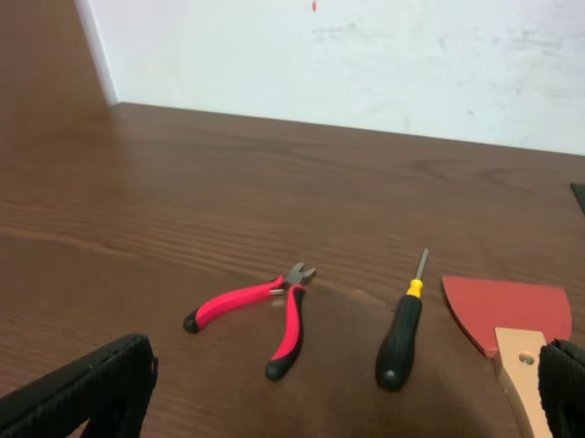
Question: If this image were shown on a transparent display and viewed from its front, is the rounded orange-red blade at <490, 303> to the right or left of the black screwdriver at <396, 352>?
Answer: right

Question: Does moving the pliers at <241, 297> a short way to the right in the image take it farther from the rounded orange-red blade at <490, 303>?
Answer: no

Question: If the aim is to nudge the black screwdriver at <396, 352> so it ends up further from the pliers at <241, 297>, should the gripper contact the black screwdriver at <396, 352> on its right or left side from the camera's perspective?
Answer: left

